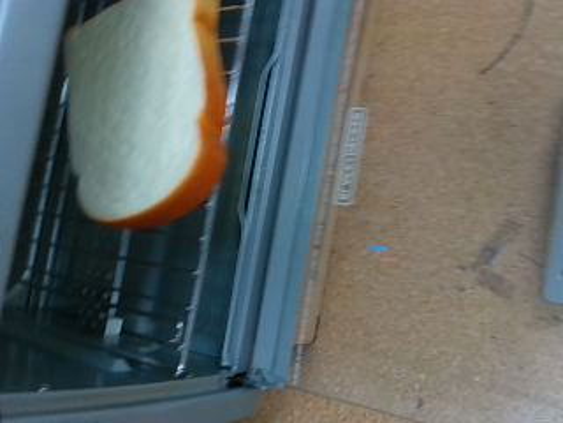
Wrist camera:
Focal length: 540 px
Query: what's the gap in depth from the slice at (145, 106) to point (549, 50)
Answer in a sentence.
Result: My estimate is 5 centimeters.
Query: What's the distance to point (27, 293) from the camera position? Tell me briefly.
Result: Somewhere near 43 centimeters.
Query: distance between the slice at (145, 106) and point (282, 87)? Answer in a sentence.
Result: The distance is about 9 centimeters.
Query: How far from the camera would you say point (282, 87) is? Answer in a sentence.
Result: It's roughly 33 centimeters from the lens.
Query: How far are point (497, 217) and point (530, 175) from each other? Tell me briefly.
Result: Best guess: 3 centimeters.
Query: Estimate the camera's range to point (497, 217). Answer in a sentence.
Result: The depth is 34 centimeters.
